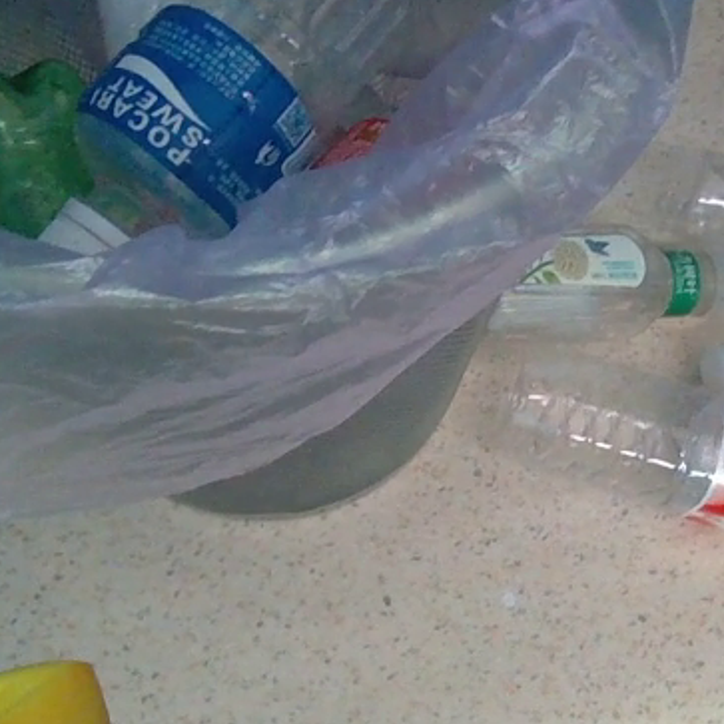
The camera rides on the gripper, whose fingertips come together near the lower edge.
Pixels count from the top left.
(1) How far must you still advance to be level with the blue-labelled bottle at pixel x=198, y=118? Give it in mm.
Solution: 176 mm
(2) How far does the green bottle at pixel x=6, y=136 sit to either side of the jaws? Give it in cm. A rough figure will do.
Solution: Left 18 cm
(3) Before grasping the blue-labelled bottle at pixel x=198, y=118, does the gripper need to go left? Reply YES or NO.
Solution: YES
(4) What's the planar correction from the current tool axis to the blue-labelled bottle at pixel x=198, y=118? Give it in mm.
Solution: Left 87 mm, up 49 mm
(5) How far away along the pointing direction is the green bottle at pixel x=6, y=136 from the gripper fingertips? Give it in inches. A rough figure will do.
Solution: 9 in
